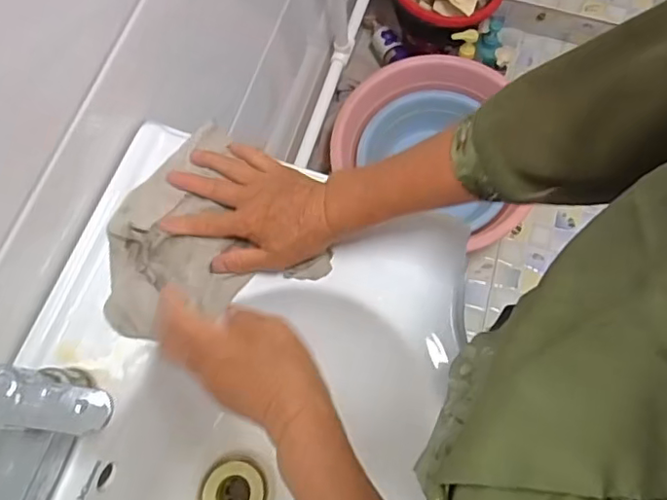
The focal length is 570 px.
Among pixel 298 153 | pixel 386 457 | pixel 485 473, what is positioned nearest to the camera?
pixel 485 473

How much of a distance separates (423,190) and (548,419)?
24.5cm

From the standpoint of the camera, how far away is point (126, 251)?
0.558 meters

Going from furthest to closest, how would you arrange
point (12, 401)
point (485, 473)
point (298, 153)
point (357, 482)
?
point (298, 153) > point (12, 401) > point (357, 482) > point (485, 473)

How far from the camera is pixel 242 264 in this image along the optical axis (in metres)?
0.537

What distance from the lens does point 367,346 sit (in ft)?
1.739

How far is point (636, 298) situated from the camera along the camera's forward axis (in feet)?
0.703

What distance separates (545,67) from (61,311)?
456 millimetres

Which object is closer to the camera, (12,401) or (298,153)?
(12,401)

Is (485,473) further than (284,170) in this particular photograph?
No

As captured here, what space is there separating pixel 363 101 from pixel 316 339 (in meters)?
0.833

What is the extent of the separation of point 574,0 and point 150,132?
1159 mm

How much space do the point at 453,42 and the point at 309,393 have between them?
101.6cm

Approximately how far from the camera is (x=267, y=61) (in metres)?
1.156

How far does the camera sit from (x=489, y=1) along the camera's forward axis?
116.7 centimetres

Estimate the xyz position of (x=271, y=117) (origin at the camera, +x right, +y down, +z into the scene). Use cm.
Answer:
(-12.7, -28.8, 122.2)

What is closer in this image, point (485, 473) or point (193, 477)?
point (485, 473)

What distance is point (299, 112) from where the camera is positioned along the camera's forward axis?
1.236 meters

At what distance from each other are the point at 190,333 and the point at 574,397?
0.886 feet

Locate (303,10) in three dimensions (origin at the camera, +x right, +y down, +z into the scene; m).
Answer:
(-0.056, -0.477, 1.102)

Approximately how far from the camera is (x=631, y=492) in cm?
20.0

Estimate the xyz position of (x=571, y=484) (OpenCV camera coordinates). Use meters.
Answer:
(0.092, 0.089, 0.219)

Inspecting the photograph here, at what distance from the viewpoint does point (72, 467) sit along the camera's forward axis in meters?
0.513
